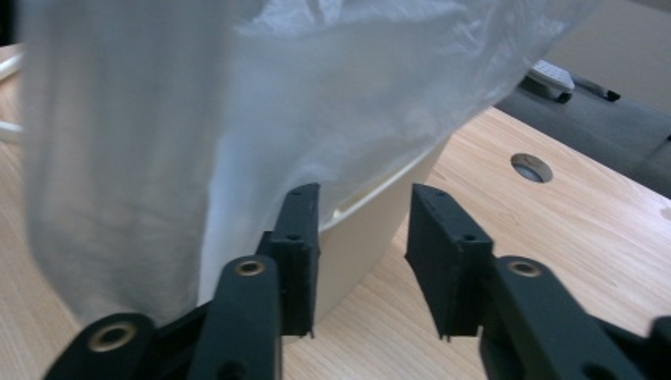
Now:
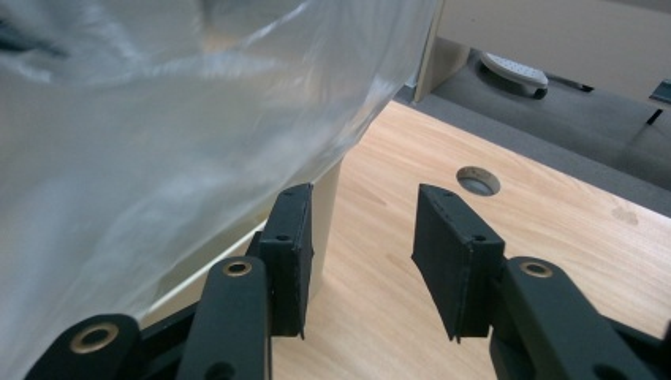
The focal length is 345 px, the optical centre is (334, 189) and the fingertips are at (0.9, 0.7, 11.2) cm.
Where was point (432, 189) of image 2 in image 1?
[636, 111]
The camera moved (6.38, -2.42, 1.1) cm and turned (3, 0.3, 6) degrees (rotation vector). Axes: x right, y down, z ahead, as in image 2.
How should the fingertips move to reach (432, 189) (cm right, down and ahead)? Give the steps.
Same point in image 1: (636, 111)
Lens distortion: small
Corrected for the turn = (636, 111) rotated by (-3, -0.3, -6) degrees = (620, 100)
Disparity in x = 620 - 432 = 188 px
Pixels from centre = 620 - 334 = 286 px
Depth = (focal length * move right - pixels from centre * move ahead) / disparity = (345 * 6.38 - 286 * 1.1) / 188 = (2201.1 - 314.6) / 188 = 1886.5 / 188 = 10.0 cm
Right of the camera = (x - centre x) * depth / focal length = (432 - 334) * 10.0 / 345 = 2.8 cm
Down from the camera = (y - centre y) * depth / focal length = (189 - 189) * 10.0 / 345 = 0.0 cm
Offset = (right, down, depth) - fingertips = (2.8, 0.0, 10.0) - (0.9, 0.7, 11.2) = (1.9, -0.7, -1.2) cm
Is that point where the fingertips would close? maybe
